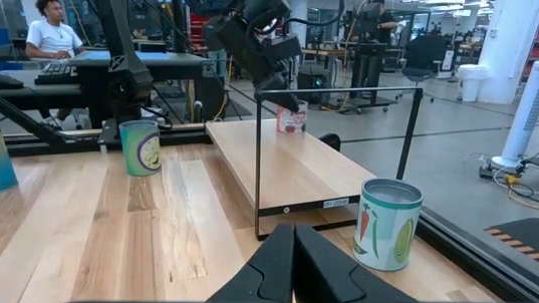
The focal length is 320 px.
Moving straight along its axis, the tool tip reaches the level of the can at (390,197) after 0.23 m.
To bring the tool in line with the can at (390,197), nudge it right.
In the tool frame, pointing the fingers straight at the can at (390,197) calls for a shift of 0.13 m right and 0.08 m down.
